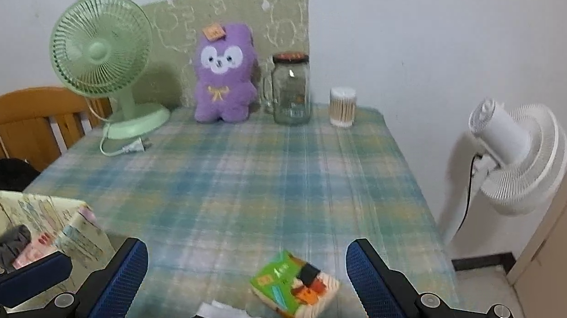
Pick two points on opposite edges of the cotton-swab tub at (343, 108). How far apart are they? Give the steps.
Actual size ≈ 8.4 cm
Opposite edges: (340, 128), (344, 86)
Apparent size = √((344 - 340)² + (128 - 86)²) = 42 px
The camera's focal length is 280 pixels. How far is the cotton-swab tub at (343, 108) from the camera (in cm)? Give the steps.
Distance = focal length × actual size / apparent size = 280 × 8.4 / 42 = 56.0 cm
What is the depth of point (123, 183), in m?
0.440
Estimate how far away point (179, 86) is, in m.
0.689
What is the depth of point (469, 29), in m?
0.467
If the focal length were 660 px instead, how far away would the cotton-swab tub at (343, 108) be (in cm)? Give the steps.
Distance = focal length × actual size / apparent size = 660 × 8.4 / 42 = 132.0 cm
